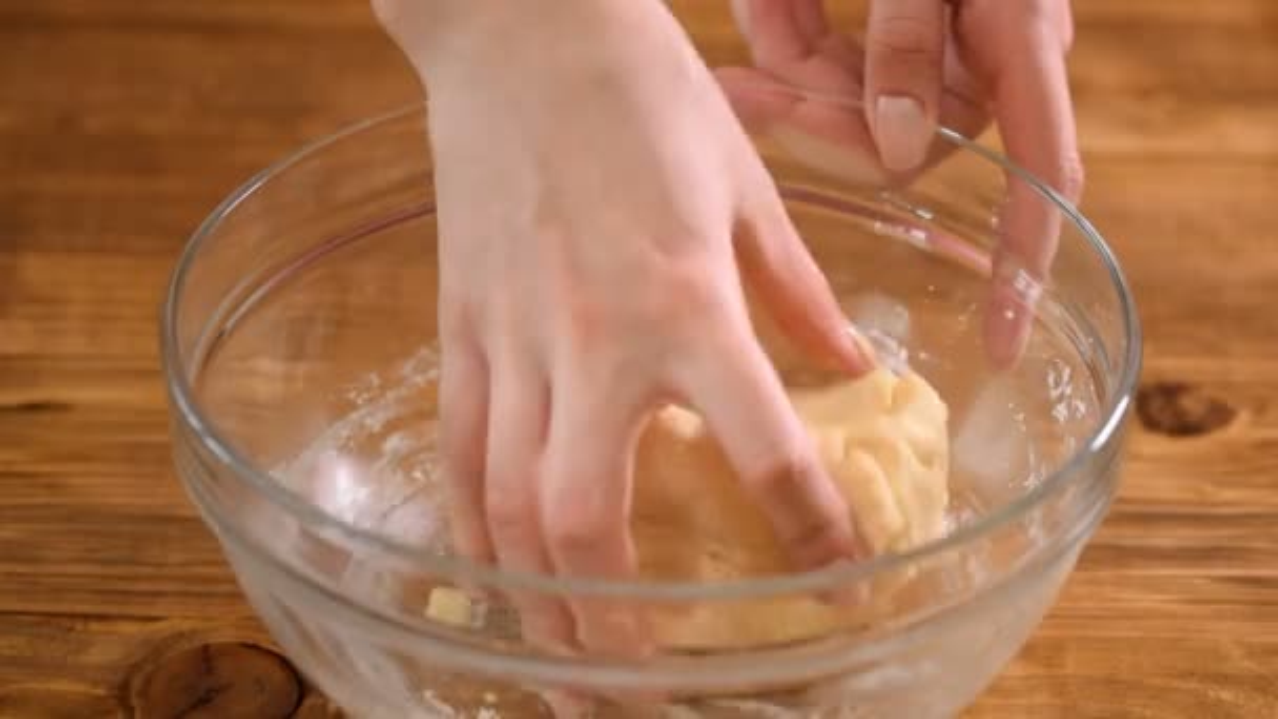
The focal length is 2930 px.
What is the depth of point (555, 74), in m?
0.693
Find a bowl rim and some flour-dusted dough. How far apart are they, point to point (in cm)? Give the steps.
Bowl rim: at (631, 591), depth: about 63.8 cm
Flour-dusted dough: at (736, 530), depth: about 72.1 cm
Difference across the image: about 2.7 cm
Depth difference = 72.1 - 63.8 = 8.3 cm
Straight-line distance = sqrt(difference across the image^2 + depth difference^2) = sqrt(2.7^2 + 8.3^2) = 8.7 cm
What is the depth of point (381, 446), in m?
0.829
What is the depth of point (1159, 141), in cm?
104.0
